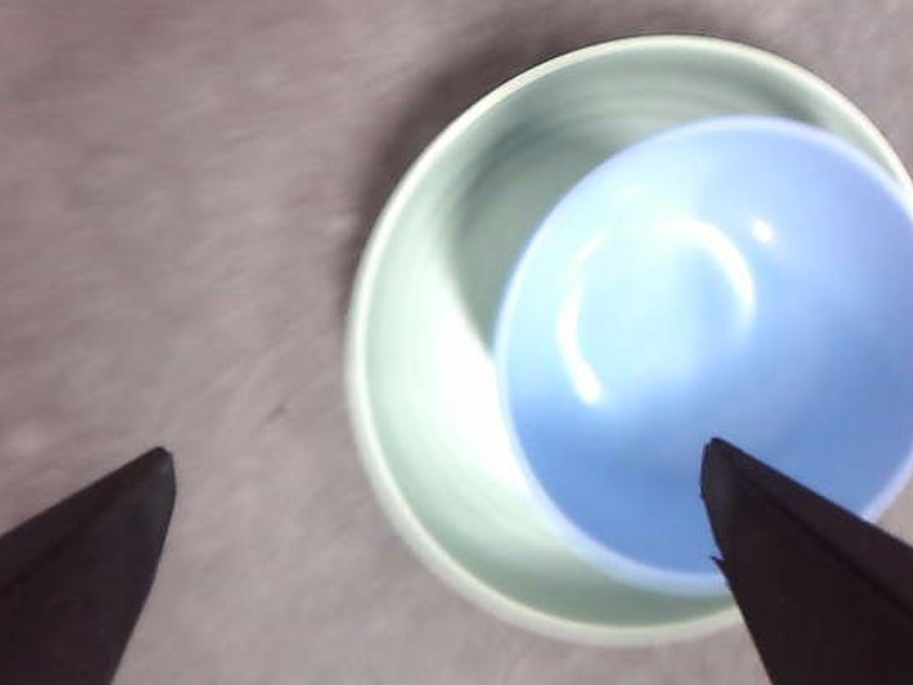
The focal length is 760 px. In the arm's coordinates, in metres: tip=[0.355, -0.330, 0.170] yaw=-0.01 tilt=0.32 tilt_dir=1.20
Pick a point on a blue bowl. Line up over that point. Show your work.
Blue bowl: at (738, 284)
Where the gripper would land: (399, 348)
Error right in the image ≈ 0.119 m
Error up in the image ≈ 0.018 m
Image right, in the arm's axes = (cos(yaw), sin(yaw)) = (cos(-0.01), sin(-0.01)) = (1.000, -0.010)
Image up, in the arm's axes = (-sin(yaw), cos(yaw)) = (0.010, 1.000)
Move = error right * image right + error up * image up = 0.119 * (1.000, -0.010) + 0.018 * (0.010, 1.000) = (0.119, 0.017) m
New position = tip + move = (0.355, -0.330) + (0.119, 0.017) = (0.474, -0.313) m
Length of the move = sqrt(0.119^2 + 0.017^2) = 0.120 m
Lined up before the move (within 0.02 m)? 0.120 >= 0.02, so no
